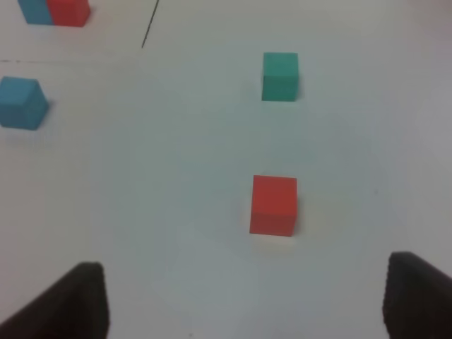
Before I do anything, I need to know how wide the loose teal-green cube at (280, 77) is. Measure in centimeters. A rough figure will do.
around 4 cm
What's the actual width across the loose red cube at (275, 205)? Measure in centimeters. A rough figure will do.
around 4 cm
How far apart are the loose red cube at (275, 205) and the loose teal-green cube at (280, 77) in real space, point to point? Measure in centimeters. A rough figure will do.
around 18 cm
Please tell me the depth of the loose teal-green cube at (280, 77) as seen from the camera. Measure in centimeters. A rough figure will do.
around 49 cm
